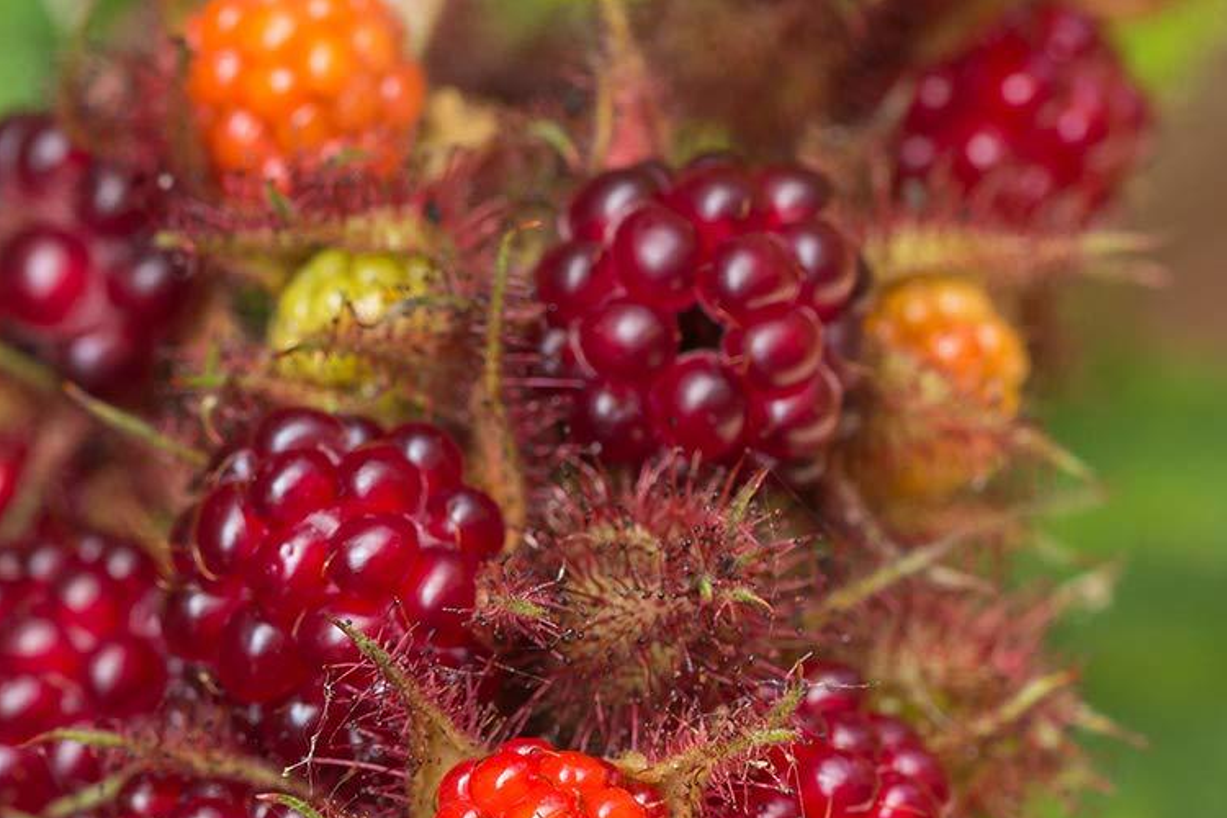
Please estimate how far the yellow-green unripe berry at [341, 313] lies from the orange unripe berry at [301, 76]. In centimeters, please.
Roughly 1.4 centimeters
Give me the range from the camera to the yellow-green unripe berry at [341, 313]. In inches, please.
Roughly 4.8 inches
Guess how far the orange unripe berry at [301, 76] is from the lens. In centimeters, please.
Roughly 12.9 centimeters
